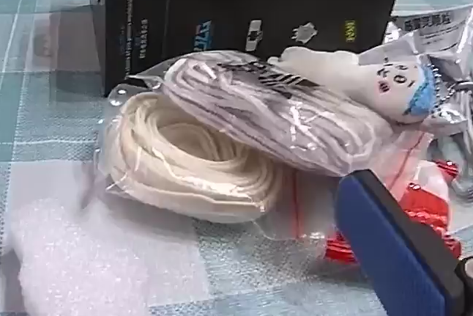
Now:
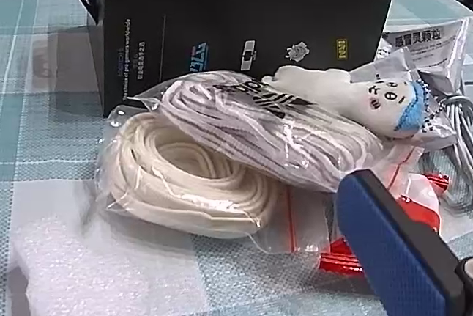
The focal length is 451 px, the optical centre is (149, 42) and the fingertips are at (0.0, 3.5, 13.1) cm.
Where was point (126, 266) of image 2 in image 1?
[124, 250]
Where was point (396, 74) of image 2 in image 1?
[406, 57]
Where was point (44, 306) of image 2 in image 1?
[37, 291]
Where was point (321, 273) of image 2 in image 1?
[326, 262]
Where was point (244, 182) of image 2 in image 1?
[248, 165]
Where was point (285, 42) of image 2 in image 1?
[291, 23]
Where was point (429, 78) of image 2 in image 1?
[439, 62]
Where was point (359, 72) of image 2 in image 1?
[368, 54]
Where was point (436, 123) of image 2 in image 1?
[445, 109]
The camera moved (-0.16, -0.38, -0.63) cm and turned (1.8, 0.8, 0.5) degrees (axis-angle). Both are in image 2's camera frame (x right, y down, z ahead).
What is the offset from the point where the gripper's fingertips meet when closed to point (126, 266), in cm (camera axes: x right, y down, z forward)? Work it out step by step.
Match in image 1: (124, 250)
Lens distortion: too large to triangulate
Depth ≈ 13.8 cm
Right of the camera ≈ -0.8 cm
Down from the camera ≈ 7.5 cm
Offset = (right, down, depth) - fingertips = (-0.8, 7.5, 13.8) - (0.0, 3.5, 13.1) = (-0.8, 4.0, 0.7) cm
Between the fingers? no
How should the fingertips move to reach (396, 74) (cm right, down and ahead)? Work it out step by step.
Match in image 1: (406, 57)
Lens distortion: too large to triangulate
Depth ≈ 24.0 cm
Right of the camera ≈ 14.8 cm
Down from the camera ≈ 1.9 cm
Offset = (right, down, depth) - fingertips = (14.8, 1.9, 24.0) - (0.0, 3.5, 13.1) = (14.8, -1.6, 10.9) cm
Between the fingers? no
